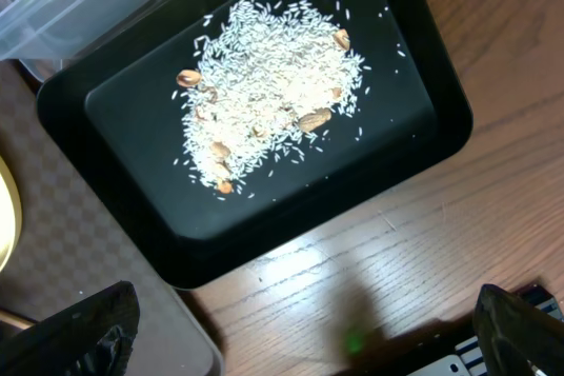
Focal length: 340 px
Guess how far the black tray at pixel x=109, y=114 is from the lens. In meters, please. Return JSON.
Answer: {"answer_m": 0.276}
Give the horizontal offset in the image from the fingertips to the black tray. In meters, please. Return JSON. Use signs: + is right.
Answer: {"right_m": -0.158}
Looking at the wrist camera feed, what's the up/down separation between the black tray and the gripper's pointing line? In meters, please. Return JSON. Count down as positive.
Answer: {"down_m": -0.011}
